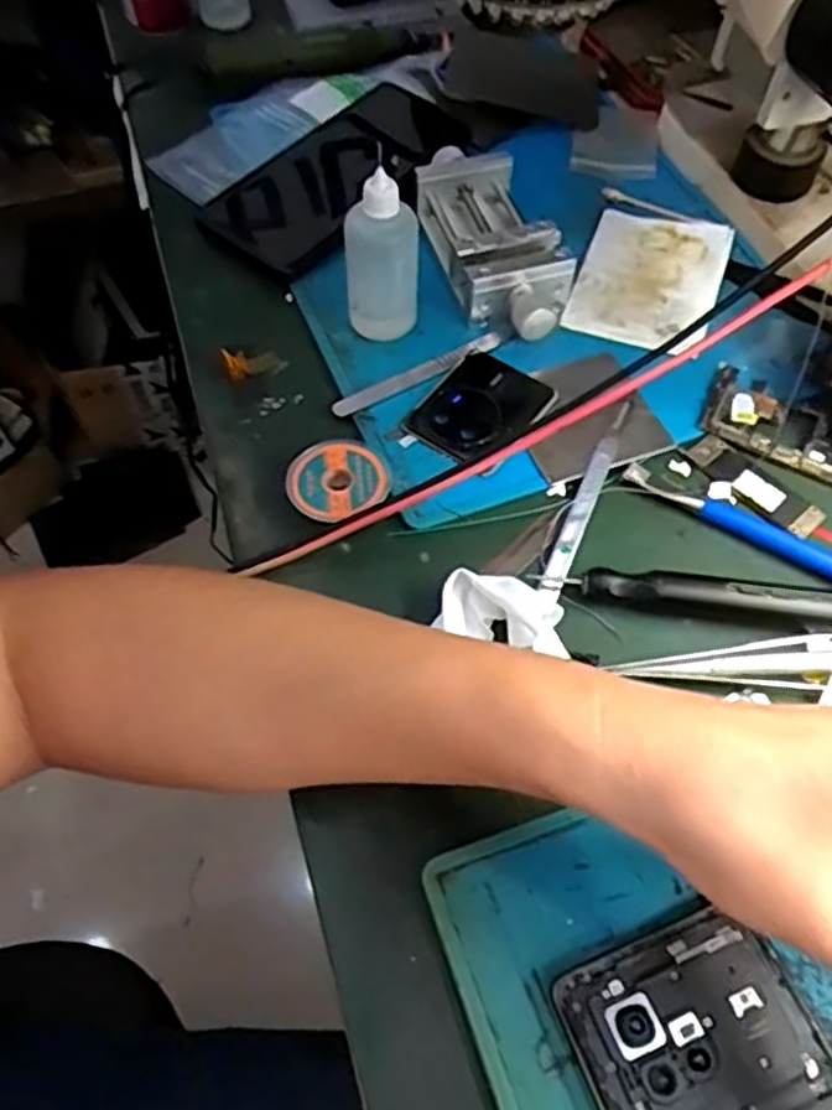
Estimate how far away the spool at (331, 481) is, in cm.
36.7
